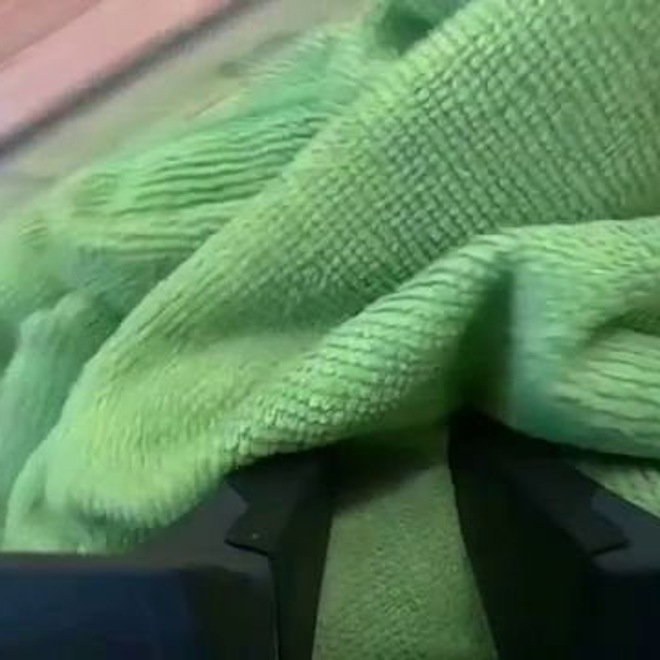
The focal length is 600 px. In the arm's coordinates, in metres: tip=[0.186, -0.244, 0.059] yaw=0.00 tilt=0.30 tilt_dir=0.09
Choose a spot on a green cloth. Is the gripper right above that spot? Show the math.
Green cloth: pixel (494, 217)
Where the gripper would land: (400, 438)
Gap right in the image ≈ 0.008 m
Gap up in the image ≈ 0.042 m
Image right, in the arm's axes = (cos(yaw), sin(yaw)) = (cos(0.00), sin(0.00)) = (1.000, 0.000)
Image up, in the arm's axes = (-sin(yaw), cos(yaw)) = (0.000, 1.000)
Move = gap right * image right + gap up * image up = 0.008 * (1.000, 0.000) + 0.042 * (0.000, 1.000) = (0.008, 0.042) m
New position = tip + move = (0.186, -0.244) + (0.008, 0.042) = (0.194, -0.202) m
Distance to move = sqrt(0.008^2 + 0.042^2) = 0.043 m
Lined up (within 0.02 m)? 0.043 >= 0.02, so no
